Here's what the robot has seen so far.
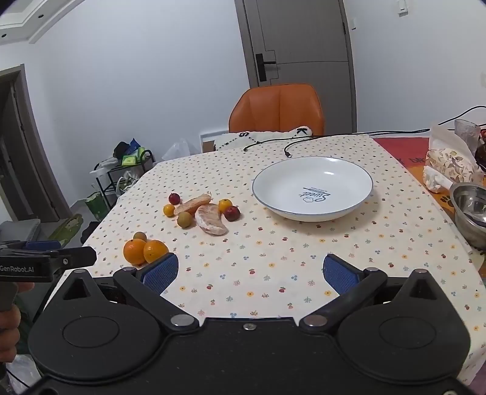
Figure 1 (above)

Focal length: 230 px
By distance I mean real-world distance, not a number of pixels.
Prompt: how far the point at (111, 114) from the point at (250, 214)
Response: 216.6 cm

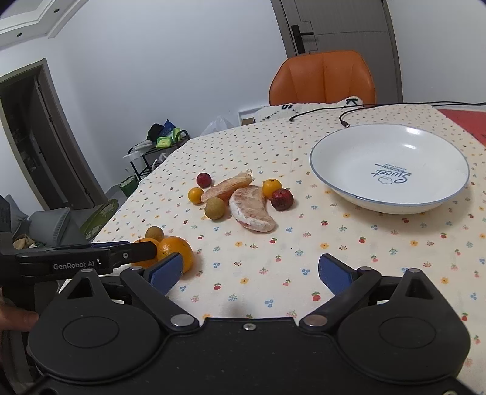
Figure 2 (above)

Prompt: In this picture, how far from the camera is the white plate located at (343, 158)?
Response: 30.1 cm

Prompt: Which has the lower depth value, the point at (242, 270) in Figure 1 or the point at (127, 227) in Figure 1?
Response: the point at (242, 270) in Figure 1

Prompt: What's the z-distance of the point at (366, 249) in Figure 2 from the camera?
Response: 18.8 cm

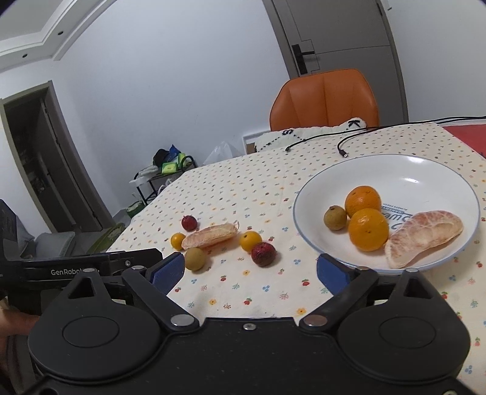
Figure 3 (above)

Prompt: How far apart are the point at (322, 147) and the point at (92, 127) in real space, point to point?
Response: 268.7 cm

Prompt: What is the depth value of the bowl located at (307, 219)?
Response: 23.5 cm

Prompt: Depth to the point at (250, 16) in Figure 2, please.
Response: 131.0 cm

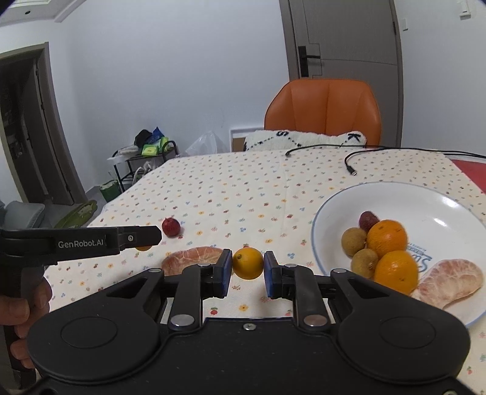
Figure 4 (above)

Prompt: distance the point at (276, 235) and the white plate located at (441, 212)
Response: 21.2 cm

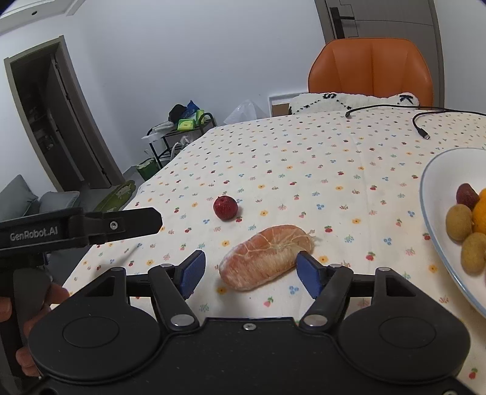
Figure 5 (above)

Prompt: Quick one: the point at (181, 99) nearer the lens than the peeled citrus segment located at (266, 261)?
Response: no

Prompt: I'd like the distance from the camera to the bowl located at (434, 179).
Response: 14.6 cm

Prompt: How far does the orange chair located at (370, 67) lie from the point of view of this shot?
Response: 65.6 cm

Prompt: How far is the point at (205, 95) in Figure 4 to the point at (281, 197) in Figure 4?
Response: 162.2 cm

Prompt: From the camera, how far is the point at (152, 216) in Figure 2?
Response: 34.2 cm

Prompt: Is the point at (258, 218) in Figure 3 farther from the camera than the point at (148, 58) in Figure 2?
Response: no

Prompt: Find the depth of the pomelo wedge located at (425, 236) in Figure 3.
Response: 15.7 cm

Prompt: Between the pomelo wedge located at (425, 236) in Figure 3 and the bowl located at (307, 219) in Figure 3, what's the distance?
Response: 12.5 cm

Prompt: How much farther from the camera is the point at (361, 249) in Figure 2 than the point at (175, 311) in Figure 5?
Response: 12.8 cm

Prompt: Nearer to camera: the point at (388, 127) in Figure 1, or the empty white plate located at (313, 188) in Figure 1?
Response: the empty white plate located at (313, 188) in Figure 1

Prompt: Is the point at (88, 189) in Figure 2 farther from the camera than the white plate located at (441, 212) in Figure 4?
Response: yes

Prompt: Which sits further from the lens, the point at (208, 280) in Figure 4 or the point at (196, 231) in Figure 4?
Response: the point at (196, 231) in Figure 4

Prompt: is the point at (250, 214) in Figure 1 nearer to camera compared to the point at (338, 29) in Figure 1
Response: yes

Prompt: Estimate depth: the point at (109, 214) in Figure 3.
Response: 248.9 cm

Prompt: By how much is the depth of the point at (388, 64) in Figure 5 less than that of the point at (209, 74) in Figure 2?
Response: 106.2 cm

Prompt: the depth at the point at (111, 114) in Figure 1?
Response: 182.8 cm

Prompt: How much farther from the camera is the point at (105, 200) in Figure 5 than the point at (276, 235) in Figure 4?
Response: 202.6 cm

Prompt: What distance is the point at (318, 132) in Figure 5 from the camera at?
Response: 35.0 cm

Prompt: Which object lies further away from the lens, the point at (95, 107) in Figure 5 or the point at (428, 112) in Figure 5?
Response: the point at (95, 107) in Figure 5

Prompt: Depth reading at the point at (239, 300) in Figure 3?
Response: 20.6 cm

